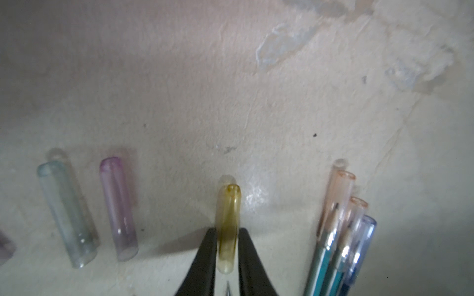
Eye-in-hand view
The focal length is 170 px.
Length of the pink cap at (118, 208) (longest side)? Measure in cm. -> Around 5.3 centimetres long.
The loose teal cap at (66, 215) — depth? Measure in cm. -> Estimated at 7.9 centimetres.
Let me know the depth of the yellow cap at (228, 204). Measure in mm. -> Around 89 millimetres.
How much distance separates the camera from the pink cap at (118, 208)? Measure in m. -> Roughly 0.079 metres from the viewpoint.
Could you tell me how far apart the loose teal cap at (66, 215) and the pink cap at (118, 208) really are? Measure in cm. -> 2.5 centimetres
